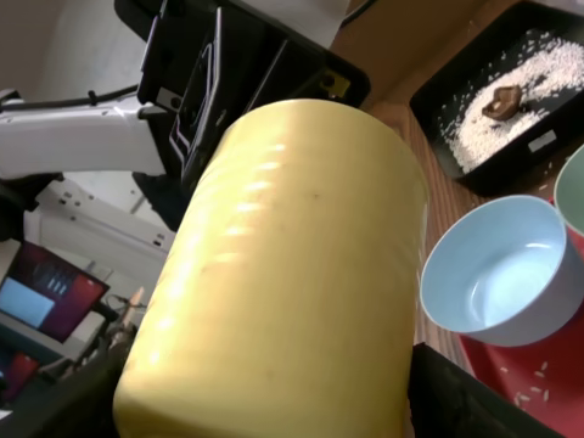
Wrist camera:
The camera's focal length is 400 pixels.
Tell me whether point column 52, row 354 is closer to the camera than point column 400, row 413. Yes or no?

No

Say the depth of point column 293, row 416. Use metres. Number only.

0.066

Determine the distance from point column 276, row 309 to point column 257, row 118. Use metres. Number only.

0.053

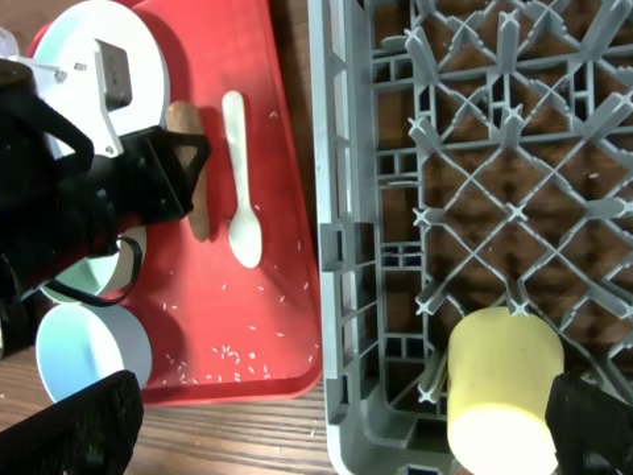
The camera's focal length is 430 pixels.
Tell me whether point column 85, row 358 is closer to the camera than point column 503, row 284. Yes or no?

No

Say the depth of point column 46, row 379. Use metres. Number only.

0.439

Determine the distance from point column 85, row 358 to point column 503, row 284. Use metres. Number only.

0.422

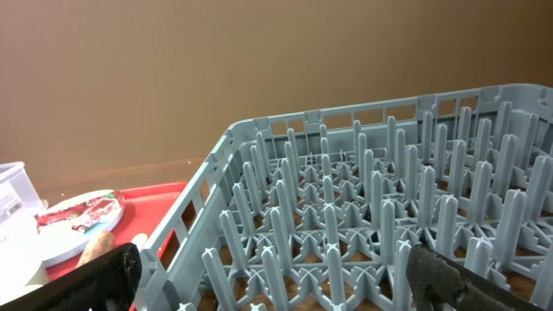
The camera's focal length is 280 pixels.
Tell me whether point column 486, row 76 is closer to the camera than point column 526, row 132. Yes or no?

No

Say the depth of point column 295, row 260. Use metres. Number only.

0.314

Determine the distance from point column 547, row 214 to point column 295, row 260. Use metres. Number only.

0.291

